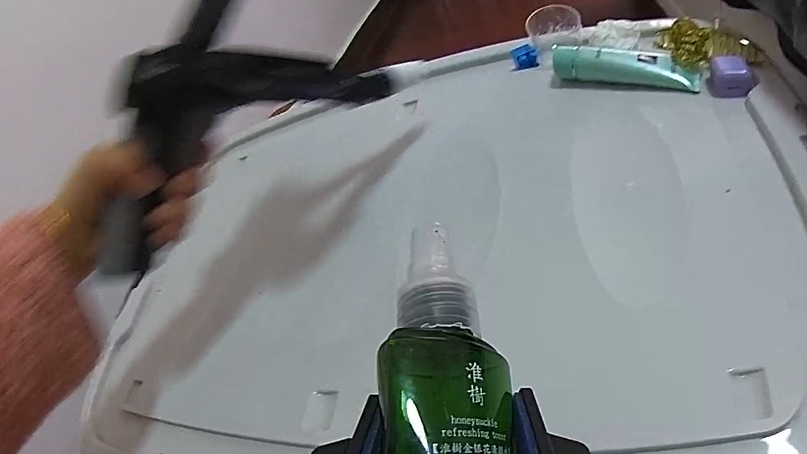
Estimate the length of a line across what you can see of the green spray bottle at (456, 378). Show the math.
Physical size ≈ 3.4 cm
Edge pixels: (378, 376), (510, 380)
Apparent size = √((510 − 378)² + (380 − 376)²) = 132 px
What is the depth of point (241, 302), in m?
0.338
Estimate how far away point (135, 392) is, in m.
0.331
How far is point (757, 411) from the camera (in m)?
0.165
